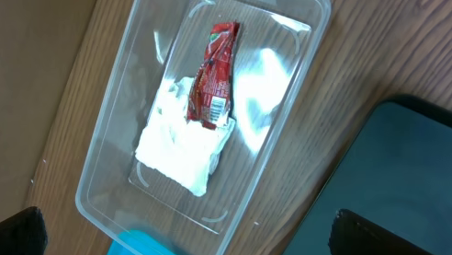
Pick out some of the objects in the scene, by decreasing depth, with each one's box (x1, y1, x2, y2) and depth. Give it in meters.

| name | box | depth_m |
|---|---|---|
| white crumpled tissue | [136, 77, 235, 196] | 0.401 |
| red snack wrapper | [186, 22, 240, 130] | 0.366 |

